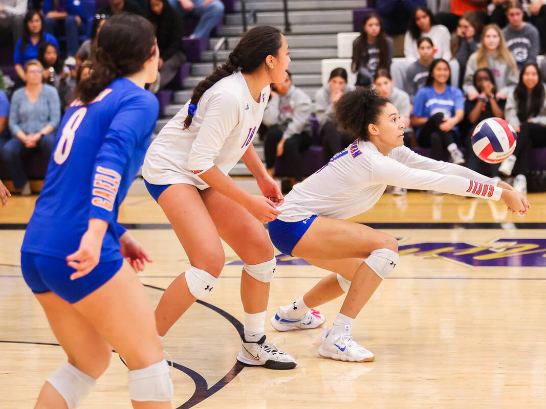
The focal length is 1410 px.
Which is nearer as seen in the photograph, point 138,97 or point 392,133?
point 138,97

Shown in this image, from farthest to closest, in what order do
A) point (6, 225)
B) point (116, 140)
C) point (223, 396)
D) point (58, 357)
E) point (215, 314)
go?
point (6, 225), point (215, 314), point (58, 357), point (223, 396), point (116, 140)

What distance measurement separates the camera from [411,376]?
20.3 feet

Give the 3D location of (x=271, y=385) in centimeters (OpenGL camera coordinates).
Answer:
(-1, -78, -610)

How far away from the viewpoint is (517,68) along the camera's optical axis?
17255 millimetres

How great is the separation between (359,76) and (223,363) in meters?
11.3

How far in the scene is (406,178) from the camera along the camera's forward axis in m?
6.49

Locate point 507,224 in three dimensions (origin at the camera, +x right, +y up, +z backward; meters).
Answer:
(2.09, -0.18, -12.61)

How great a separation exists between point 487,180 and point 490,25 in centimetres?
1061

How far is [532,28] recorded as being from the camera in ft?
58.3

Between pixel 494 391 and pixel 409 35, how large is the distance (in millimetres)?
13606

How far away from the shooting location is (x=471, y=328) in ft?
24.1

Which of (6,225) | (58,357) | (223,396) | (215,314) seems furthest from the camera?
(6,225)

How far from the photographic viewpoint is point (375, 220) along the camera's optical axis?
13.3 m

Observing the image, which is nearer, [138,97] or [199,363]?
[138,97]

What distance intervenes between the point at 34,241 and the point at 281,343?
11.3ft

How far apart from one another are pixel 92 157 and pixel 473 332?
3728mm

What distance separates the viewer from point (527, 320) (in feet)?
24.8

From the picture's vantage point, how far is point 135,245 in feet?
14.3

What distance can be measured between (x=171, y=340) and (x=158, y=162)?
1444mm

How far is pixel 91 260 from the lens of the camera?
369 cm

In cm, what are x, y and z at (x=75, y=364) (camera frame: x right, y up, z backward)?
(-59, -48, -424)

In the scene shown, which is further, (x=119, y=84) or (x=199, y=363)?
(x=199, y=363)
